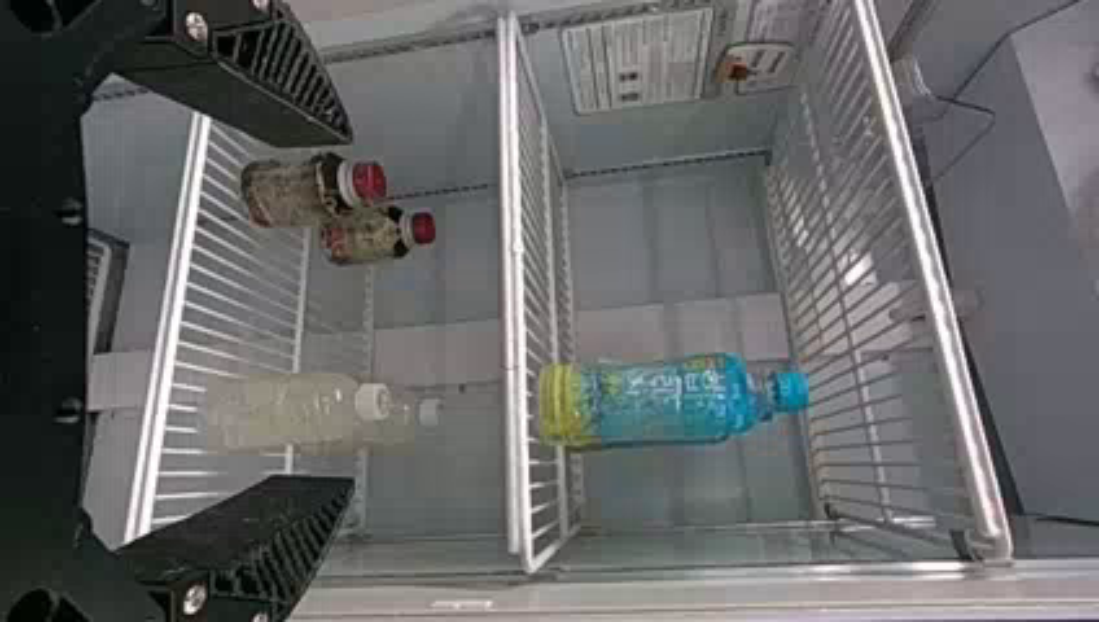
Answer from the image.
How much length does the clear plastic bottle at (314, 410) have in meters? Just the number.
0.193

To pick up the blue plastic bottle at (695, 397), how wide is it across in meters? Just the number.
0.061

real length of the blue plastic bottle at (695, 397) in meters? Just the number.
0.202

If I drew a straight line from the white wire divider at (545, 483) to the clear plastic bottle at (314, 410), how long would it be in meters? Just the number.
0.200

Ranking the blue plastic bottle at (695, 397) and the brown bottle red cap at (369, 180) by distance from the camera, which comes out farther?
brown bottle red cap

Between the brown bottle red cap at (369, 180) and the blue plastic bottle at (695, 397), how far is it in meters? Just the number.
0.357

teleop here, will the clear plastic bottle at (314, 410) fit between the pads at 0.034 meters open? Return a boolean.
false

